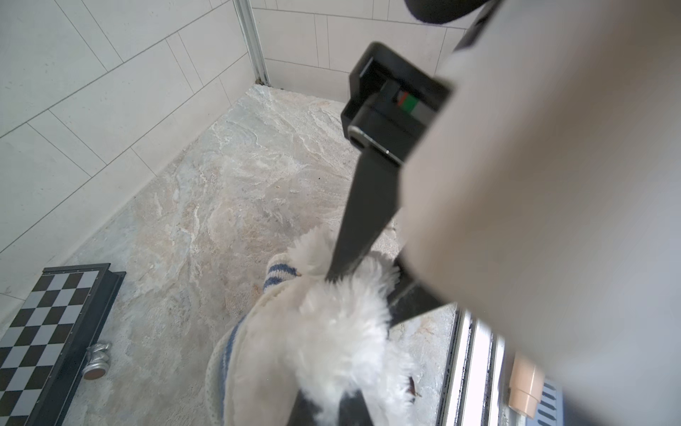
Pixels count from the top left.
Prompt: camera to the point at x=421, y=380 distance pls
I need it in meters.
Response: 0.336 meters

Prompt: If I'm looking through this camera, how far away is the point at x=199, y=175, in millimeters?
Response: 582 millimeters

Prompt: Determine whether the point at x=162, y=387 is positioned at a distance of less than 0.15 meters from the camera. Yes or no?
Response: no

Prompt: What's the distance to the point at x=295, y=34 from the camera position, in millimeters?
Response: 678 millimeters

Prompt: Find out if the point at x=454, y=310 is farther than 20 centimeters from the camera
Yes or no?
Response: yes

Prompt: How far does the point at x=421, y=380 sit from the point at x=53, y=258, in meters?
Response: 0.716 meters

